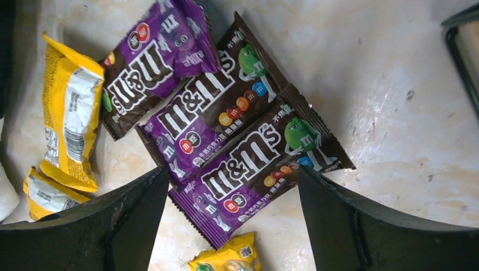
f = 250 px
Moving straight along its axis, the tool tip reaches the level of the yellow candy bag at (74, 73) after 7.1 cm.
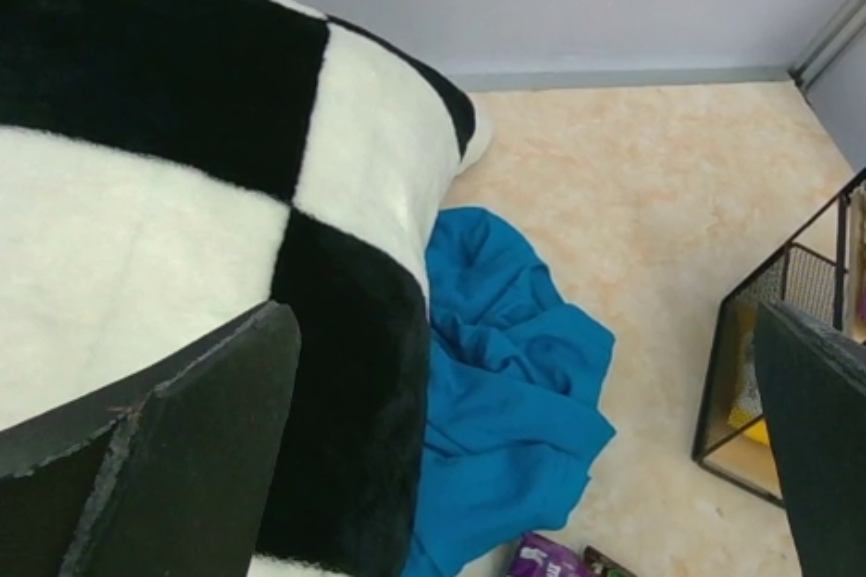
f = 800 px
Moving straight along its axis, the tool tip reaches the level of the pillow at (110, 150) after 15.8 cm.
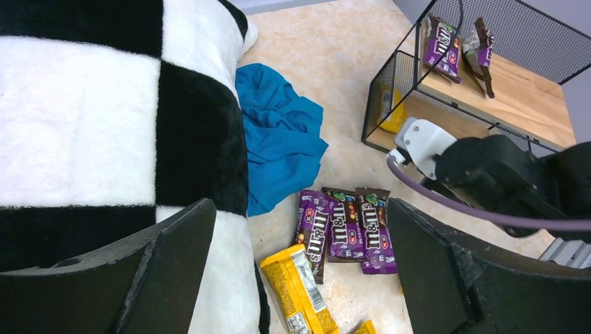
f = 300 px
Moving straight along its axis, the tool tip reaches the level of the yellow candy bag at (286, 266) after 7.7 cm.
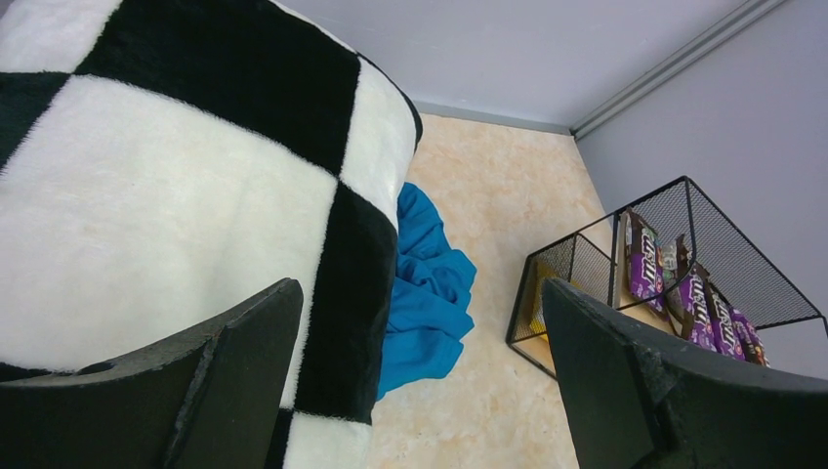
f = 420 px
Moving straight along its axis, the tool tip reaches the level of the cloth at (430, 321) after 13.9 cm.
